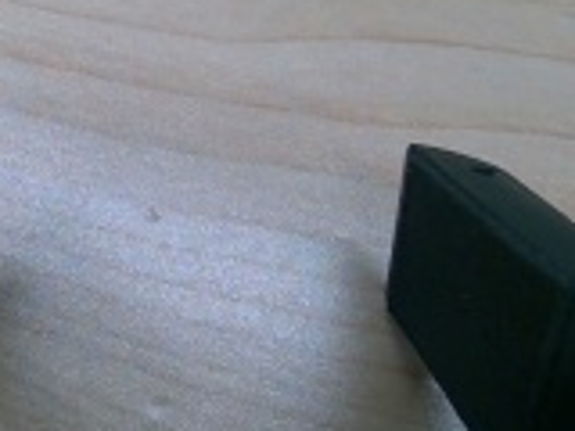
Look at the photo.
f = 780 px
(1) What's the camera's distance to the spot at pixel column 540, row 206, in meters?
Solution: Approx. 0.085 meters
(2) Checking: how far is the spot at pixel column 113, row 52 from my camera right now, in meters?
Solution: Approx. 0.122 meters
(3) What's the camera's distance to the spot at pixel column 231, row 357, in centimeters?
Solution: Approx. 10.4 centimeters
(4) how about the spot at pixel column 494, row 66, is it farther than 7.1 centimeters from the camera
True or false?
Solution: True
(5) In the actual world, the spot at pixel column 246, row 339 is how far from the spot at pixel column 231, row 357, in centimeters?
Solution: Approx. 0.3 centimeters
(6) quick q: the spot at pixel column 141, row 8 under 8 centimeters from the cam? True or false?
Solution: False
